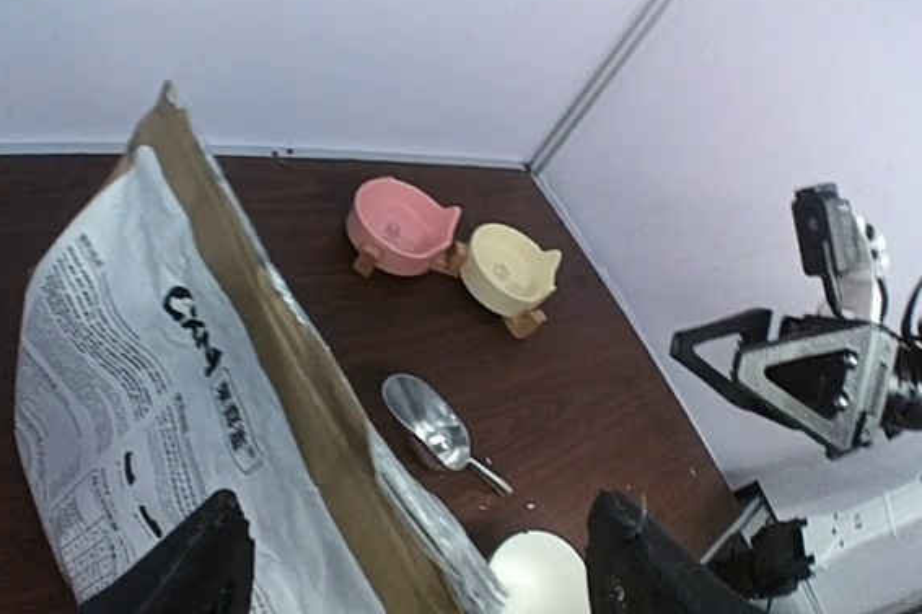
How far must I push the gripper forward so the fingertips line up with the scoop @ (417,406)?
Approximately 32.1 cm.
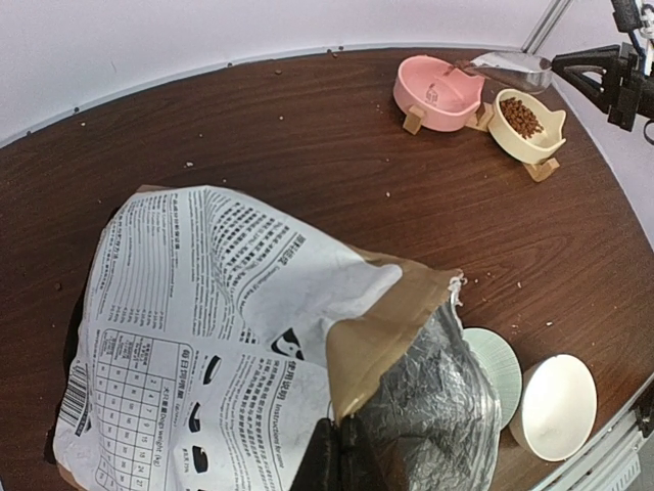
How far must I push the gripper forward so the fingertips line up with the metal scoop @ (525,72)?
Approximately 29.8 cm.
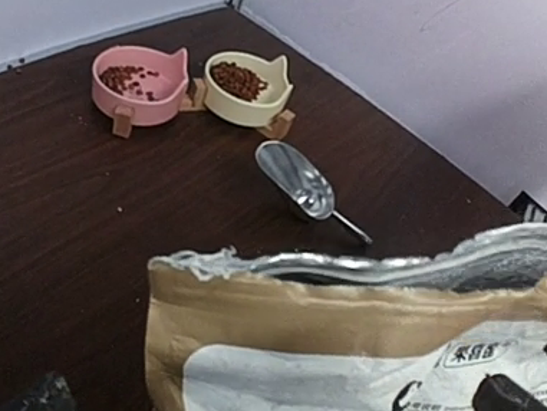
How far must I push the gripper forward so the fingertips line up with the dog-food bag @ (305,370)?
Approximately 3.7 cm.
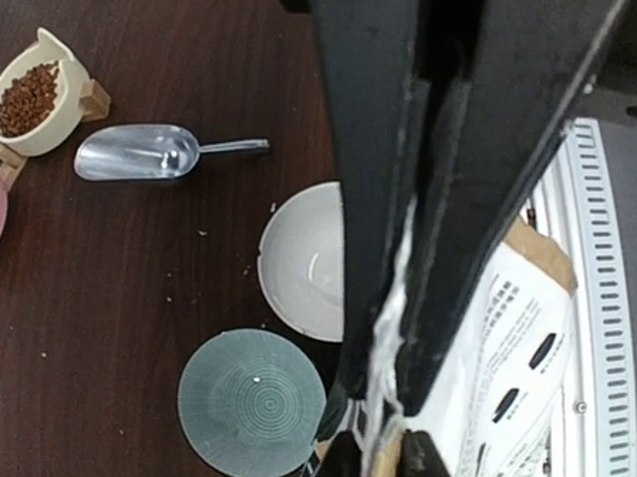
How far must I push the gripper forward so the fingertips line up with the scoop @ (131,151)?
Approximately 30.6 cm.
